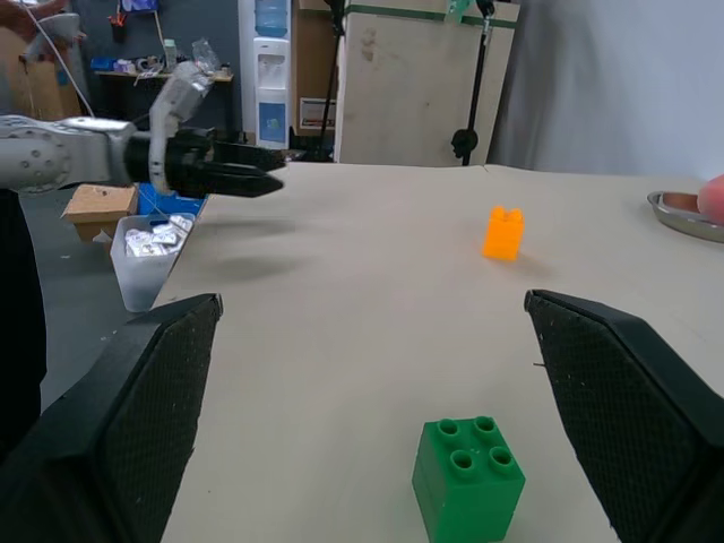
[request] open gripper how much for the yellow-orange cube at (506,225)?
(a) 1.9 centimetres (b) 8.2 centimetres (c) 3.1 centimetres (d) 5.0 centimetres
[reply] (c) 3.1 centimetres
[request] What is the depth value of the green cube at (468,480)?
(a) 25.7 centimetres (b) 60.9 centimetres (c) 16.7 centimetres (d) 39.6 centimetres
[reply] (c) 16.7 centimetres
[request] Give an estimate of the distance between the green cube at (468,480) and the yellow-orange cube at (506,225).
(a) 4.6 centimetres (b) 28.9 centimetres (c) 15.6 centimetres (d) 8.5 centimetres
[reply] (b) 28.9 centimetres
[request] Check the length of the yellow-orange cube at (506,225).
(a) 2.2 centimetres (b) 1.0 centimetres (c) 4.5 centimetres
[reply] (c) 4.5 centimetres
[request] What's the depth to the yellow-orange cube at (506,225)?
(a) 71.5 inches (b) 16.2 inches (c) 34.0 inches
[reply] (b) 16.2 inches
